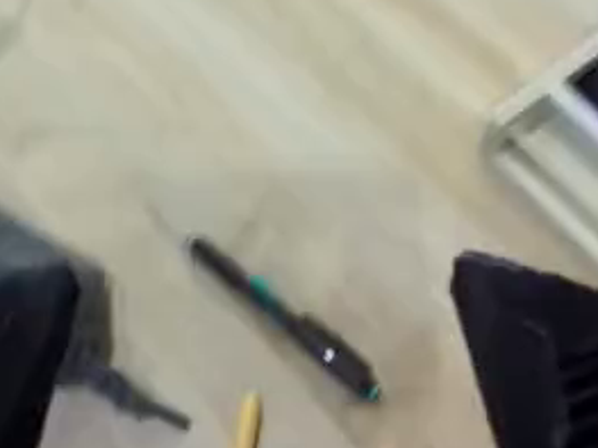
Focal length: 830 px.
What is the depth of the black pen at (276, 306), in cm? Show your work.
True span ≈ 13.2 cm
Edge pixels: (196, 238), (381, 395)
Apparent span = sqrt((381 - 196)^2 + (395 - 238)^2) = 243 px
Distance = focal length * true span / apparent span = 830 * 13.2 / 243 = 45.1 cm
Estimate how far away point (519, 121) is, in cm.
44.8
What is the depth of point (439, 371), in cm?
43.2
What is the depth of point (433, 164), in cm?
47.9
